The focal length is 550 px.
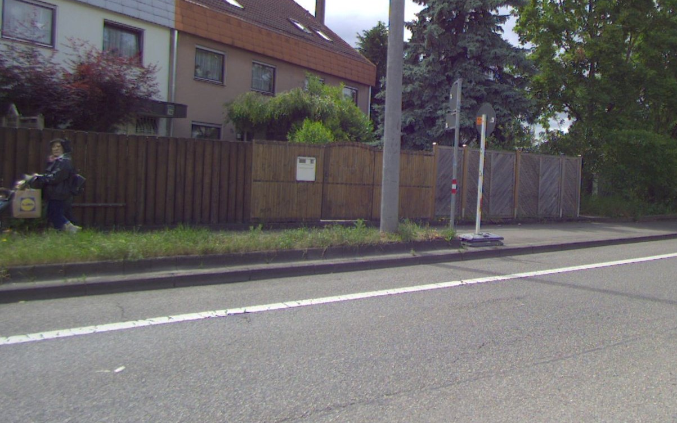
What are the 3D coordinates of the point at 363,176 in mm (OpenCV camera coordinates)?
(613, -796, 12984)

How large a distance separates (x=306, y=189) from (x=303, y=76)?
14404mm

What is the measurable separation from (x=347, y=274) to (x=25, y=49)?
13.0m

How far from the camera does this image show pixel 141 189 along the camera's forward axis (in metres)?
11.0

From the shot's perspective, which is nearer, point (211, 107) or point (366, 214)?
point (366, 214)

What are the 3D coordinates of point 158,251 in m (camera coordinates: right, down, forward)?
(-2.42, 0.51, 7.99)

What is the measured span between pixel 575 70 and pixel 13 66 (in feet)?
53.2

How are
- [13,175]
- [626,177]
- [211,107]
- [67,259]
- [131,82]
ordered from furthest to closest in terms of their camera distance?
1. [211,107]
2. [626,177]
3. [131,82]
4. [13,175]
5. [67,259]

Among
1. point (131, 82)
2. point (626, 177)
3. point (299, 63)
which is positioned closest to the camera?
point (131, 82)

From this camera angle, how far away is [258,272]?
322 inches

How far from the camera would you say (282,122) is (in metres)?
20.1

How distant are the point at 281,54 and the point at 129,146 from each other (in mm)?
14140

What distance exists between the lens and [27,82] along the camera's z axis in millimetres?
13737

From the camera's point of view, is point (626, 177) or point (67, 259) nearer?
point (67, 259)

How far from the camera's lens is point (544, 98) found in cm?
2004

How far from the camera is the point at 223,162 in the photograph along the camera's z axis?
11597mm

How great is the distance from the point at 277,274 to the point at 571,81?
541 inches

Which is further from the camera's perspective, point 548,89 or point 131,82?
point 548,89

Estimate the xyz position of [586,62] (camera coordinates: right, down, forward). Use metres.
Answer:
(8.42, -4.85, 17.73)

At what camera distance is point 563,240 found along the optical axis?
38.6ft

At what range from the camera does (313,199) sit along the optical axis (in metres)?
12.5

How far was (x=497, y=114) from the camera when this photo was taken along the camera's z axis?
51.7ft

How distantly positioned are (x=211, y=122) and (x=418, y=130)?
8774mm
